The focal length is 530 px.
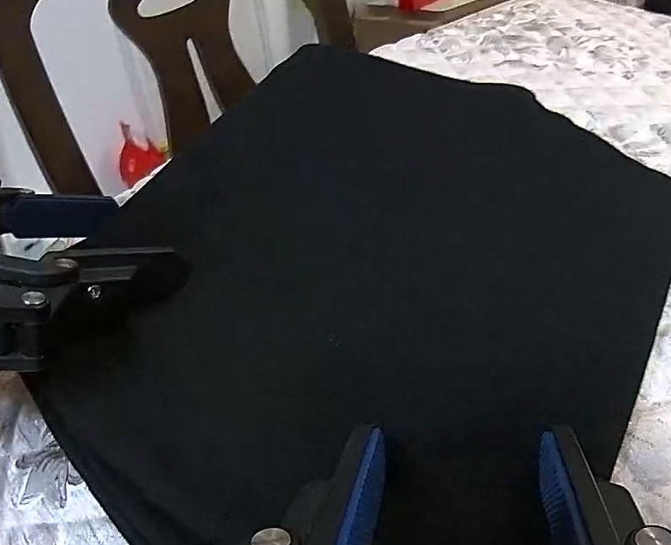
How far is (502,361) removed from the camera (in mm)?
149

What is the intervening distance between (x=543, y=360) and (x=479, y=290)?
0.110 ft

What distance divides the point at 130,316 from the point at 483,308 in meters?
0.126

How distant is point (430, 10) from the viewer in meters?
1.507

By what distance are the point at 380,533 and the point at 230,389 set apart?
0.208 feet

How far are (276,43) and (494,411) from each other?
1543 mm

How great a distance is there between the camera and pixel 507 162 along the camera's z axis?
215 millimetres

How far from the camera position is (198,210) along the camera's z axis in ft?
0.716

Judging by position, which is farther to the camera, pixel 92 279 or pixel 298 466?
pixel 92 279

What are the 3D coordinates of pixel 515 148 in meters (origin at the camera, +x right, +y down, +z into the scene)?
(0.078, -0.057, 0.222)

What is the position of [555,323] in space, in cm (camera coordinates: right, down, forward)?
(6.9, 1.6, 15.6)

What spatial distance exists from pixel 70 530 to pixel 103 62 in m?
1.351

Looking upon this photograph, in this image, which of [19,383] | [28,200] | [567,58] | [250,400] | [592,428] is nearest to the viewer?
[592,428]

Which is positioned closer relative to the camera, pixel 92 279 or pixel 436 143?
pixel 92 279

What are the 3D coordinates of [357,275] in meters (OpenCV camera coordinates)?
(0.007, 0.001, 0.182)

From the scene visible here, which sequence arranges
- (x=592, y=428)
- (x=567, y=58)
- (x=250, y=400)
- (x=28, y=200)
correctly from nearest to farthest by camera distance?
(x=592, y=428)
(x=250, y=400)
(x=28, y=200)
(x=567, y=58)

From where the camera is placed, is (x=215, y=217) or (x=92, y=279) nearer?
(x=92, y=279)

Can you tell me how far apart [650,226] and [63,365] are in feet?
0.766

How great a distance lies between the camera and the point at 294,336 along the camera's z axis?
0.168m

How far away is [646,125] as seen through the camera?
0.255 metres

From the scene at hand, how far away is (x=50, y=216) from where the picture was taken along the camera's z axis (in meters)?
0.231

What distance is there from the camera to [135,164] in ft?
4.493

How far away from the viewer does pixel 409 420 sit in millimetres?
141
